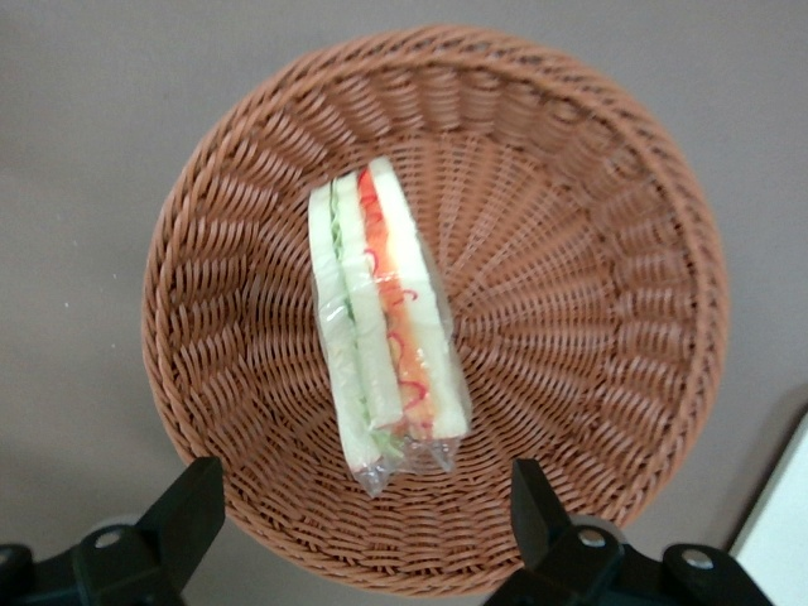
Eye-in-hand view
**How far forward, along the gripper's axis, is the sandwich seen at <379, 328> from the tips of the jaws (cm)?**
3.1 centimetres

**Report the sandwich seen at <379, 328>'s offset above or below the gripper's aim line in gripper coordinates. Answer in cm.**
Up by 4.0 centimetres

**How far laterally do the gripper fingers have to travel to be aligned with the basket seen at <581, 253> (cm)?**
Right by 11.1 centimetres

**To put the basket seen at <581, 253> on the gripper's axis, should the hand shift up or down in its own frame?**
Up

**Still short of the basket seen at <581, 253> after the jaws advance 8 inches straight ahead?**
No

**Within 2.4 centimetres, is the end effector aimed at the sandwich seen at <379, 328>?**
No

